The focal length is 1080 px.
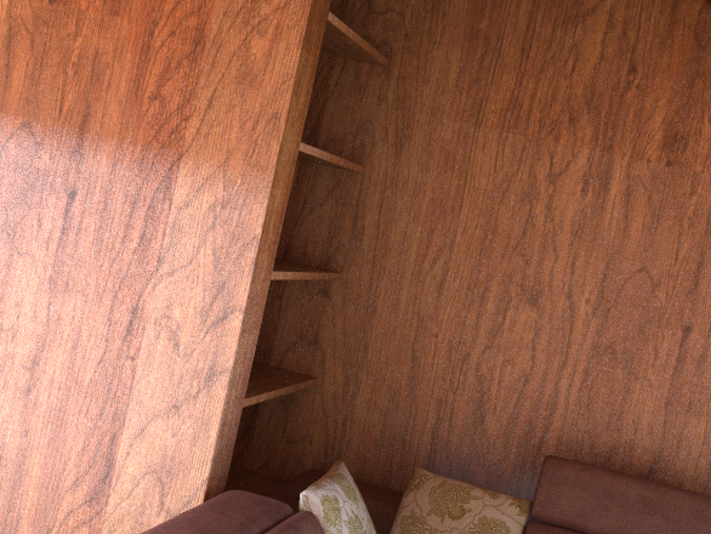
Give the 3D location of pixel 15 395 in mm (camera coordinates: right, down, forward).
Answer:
(-967, 367, 3169)

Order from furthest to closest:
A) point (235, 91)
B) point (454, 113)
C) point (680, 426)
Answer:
point (454, 113) → point (680, 426) → point (235, 91)

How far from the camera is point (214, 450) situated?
3.00 meters

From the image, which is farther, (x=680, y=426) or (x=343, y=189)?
(x=343, y=189)

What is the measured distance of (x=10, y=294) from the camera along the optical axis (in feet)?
10.4

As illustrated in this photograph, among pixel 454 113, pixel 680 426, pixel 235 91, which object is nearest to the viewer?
pixel 235 91

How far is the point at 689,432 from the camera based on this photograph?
3.45m

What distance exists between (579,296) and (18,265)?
5.75ft

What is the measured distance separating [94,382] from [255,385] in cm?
52

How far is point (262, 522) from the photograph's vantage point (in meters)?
2.77

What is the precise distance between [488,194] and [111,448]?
148 cm

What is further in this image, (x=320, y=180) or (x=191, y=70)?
(x=320, y=180)

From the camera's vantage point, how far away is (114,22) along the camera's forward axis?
3098 mm

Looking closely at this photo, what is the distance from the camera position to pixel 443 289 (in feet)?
12.1

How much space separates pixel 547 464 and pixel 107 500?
4.38 feet

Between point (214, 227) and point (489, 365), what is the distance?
1.14 m

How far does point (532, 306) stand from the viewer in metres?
3.60

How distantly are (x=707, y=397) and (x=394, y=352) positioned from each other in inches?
42.0

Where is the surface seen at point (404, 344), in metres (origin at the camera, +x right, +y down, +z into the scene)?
(0.17, 0.27, 3.72)

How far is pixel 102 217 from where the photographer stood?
10.2 feet

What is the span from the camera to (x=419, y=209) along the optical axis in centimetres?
372

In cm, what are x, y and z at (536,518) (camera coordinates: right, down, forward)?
(57, 80, 335)

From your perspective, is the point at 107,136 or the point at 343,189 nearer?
the point at 107,136
